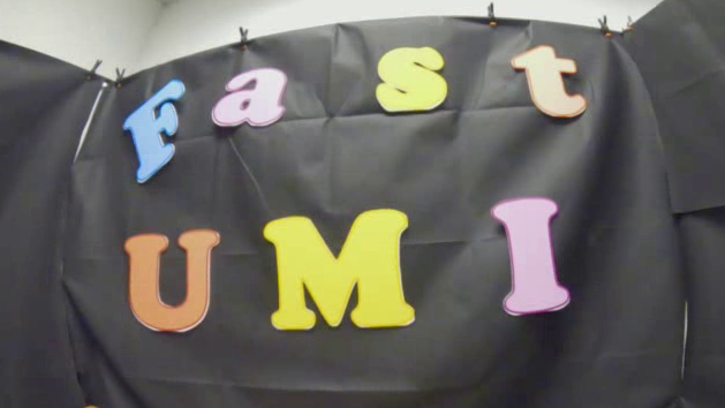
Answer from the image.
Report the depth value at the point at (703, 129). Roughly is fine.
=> 599 millimetres.
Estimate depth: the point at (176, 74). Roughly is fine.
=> 1030 millimetres.
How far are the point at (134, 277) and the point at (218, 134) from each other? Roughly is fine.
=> 496 millimetres.
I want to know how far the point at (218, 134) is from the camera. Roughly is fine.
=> 943 millimetres.
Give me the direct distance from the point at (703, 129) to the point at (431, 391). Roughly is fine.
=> 993 millimetres.
